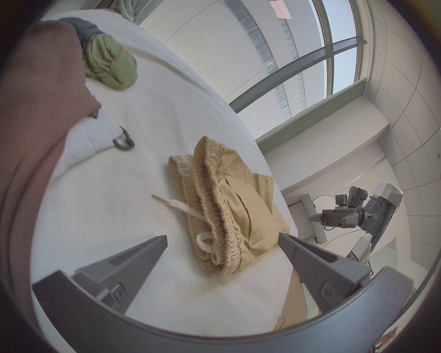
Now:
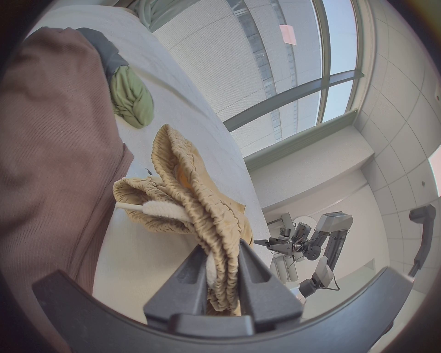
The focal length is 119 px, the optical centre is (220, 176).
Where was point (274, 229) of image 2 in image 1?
[295, 211]
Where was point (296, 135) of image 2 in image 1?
[306, 110]
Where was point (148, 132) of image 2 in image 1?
[132, 93]
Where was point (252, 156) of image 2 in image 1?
[263, 138]
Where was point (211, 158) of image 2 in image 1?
[217, 131]
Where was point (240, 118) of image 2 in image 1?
[245, 98]
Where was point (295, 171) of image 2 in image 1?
[310, 149]
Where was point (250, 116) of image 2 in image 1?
[255, 94]
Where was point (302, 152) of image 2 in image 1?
[315, 128]
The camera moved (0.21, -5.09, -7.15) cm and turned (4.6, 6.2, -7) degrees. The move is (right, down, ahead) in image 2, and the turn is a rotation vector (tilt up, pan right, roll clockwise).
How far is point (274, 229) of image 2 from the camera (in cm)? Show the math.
Match in image 1: (295, 211)
Lens distortion: too large to triangulate
Depth by eye ≈ 238.8 cm
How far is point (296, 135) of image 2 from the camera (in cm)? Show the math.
Match in image 1: (306, 110)
Lens distortion: too large to triangulate
Depth by eye ≈ 173.2 cm
